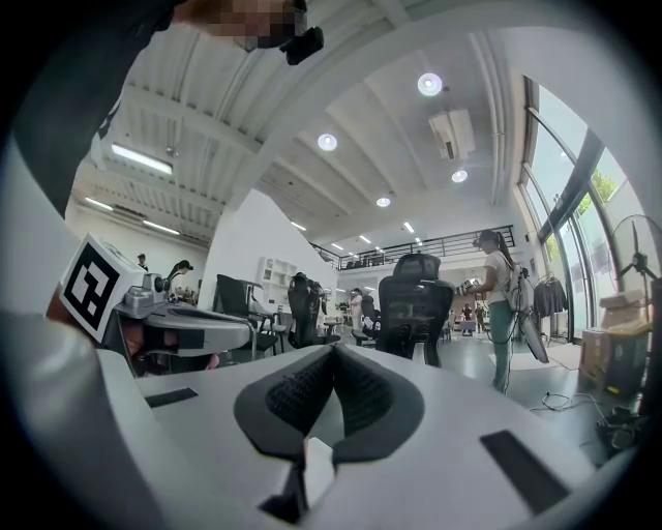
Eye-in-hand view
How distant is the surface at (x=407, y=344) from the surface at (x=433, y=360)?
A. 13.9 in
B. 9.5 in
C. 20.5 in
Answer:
B
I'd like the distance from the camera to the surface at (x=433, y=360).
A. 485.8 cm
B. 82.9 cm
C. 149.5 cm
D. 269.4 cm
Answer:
B
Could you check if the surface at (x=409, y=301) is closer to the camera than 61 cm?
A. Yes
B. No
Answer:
B
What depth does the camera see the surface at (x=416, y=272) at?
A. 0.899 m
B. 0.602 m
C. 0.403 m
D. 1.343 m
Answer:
A
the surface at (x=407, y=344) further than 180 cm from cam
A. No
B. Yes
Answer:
A
